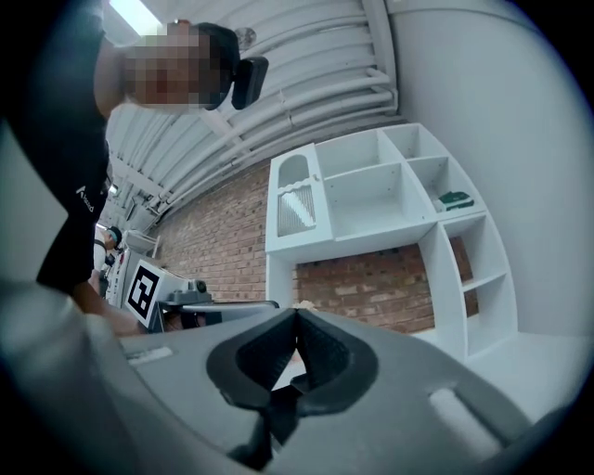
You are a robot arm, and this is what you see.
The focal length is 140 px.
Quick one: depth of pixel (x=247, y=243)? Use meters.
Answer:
1.160m
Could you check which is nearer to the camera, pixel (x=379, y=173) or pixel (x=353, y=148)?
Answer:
Pixel (x=379, y=173)
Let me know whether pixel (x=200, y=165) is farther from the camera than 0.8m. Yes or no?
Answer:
Yes
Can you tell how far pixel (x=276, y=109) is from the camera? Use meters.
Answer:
1.069m
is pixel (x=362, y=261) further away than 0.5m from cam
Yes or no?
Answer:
Yes
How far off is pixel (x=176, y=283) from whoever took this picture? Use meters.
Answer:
0.151m
